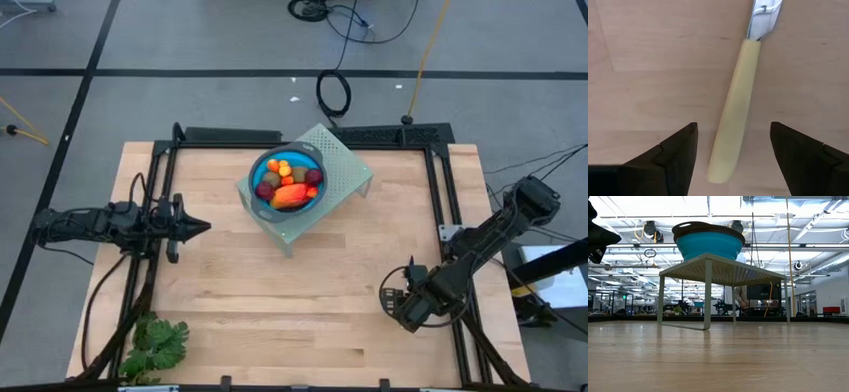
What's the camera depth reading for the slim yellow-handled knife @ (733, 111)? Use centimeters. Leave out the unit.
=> 12.9
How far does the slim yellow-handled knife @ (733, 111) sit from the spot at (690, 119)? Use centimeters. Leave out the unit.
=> 3.5
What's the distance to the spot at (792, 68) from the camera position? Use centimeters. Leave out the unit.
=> 12.1
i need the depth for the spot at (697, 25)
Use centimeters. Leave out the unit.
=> 11.1
